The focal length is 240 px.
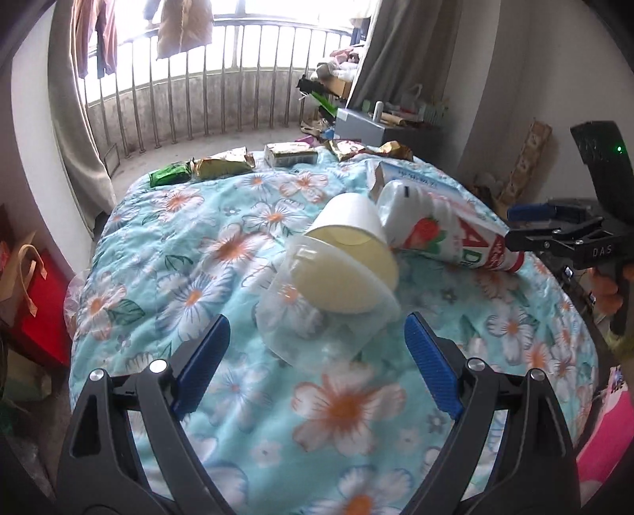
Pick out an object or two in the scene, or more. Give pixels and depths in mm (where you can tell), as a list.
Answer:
- white paper cup (353,234): 150 mm
- clear plastic tub (317,321)
- floral quilt (238,254): 203 mm
- white bottle (444,234): 199 mm
- small carton (291,153): 350 mm
- balcony railing (198,107): 1575 mm

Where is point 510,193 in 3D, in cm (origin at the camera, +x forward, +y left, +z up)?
(130.0, -137.4, 42.1)

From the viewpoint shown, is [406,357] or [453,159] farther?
[453,159]

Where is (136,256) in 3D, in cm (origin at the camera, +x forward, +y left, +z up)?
(18.4, 17.2, -0.3)

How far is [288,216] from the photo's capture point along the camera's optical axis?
250 millimetres

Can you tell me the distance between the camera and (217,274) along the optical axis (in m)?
0.185

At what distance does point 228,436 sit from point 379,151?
1.621ft

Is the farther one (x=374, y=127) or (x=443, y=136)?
(x=443, y=136)

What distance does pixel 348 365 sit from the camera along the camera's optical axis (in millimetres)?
148

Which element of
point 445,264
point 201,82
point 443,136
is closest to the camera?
point 445,264

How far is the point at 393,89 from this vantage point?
1.182m

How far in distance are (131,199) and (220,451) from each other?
0.318 meters

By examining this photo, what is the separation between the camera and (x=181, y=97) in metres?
1.434

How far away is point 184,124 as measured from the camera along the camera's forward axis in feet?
5.294

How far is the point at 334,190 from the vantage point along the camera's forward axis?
29.5cm

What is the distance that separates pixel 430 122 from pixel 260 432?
1.538m

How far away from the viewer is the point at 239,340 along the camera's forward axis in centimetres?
15.1

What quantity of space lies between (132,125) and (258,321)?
7.127 feet
